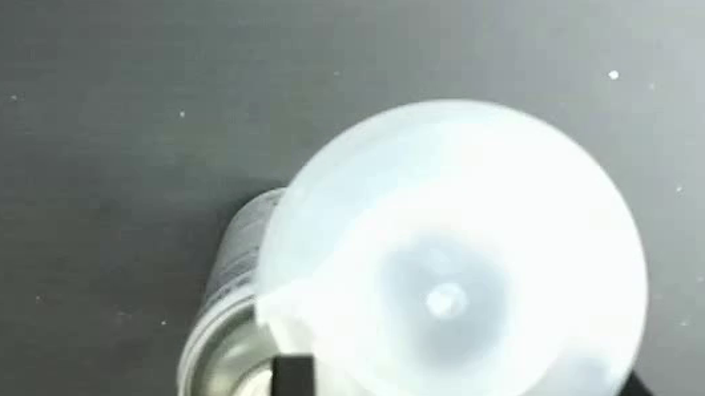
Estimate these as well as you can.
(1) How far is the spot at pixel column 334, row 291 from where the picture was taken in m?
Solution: 0.181 metres
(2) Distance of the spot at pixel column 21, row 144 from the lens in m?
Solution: 0.399 metres
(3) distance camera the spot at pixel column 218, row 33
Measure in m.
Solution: 0.397 metres
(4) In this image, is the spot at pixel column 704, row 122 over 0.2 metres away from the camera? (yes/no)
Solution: yes
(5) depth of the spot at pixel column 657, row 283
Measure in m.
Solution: 0.427 metres
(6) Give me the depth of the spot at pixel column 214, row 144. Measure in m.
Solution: 0.405 metres
